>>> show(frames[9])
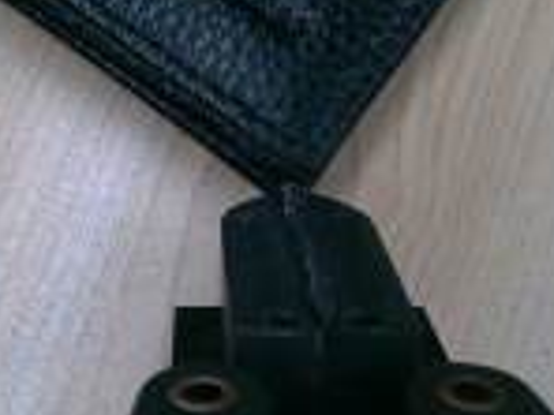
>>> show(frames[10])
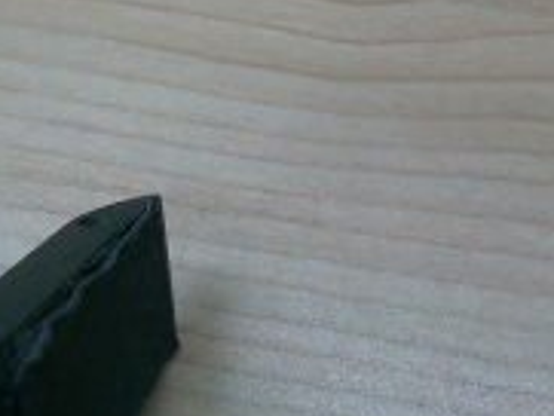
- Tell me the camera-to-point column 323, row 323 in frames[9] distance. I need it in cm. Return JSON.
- {"result_cm": 7.8}
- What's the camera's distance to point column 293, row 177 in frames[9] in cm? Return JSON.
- {"result_cm": 11.2}
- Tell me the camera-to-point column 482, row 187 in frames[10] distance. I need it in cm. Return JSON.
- {"result_cm": 10.6}
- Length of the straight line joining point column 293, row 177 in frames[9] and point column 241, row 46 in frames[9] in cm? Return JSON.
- {"result_cm": 2.0}
